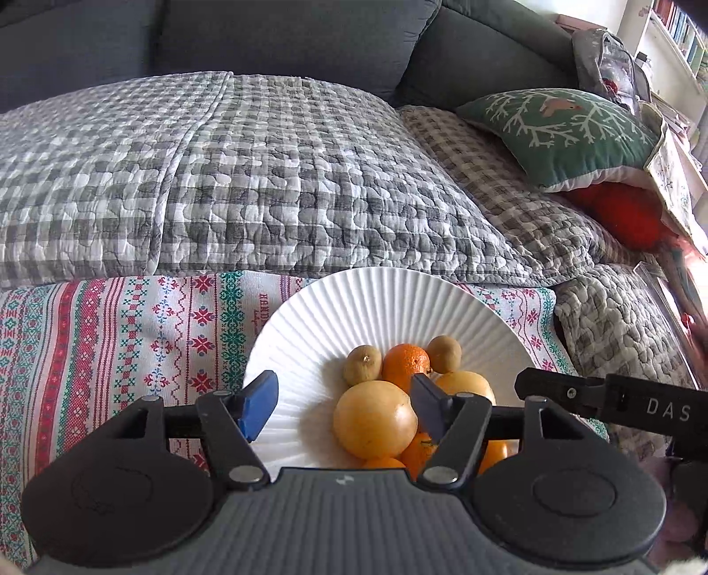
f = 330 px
The cross-stitch pattern cloth at [132, 335] lies at roughly 204 mm from the camera.
How much farther the dark sofa at [288, 40] is than the white ribbed plate at [309, 309] from the camera: 271 mm.
The distance between the camera and the green cushion at [557, 132] comes out to 353 mm.
From where the picture was taken, the gray checked quilt at [265, 176] is about 274 mm away.
Measured in 3D, the distance from the orange at [405, 363] to the gray checked quilt at [265, 176] is 198 mm.
